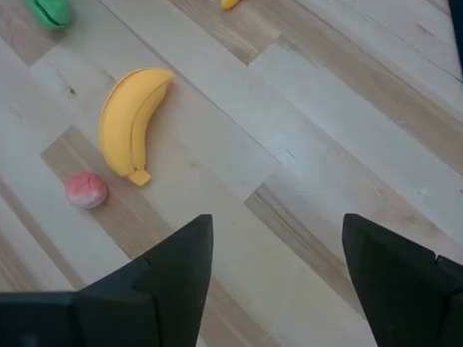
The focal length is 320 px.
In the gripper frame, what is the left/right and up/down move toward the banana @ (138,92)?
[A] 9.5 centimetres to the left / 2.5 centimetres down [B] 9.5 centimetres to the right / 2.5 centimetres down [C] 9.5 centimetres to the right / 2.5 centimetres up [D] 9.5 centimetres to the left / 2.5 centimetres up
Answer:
D
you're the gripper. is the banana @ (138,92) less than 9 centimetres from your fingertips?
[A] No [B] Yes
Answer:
A
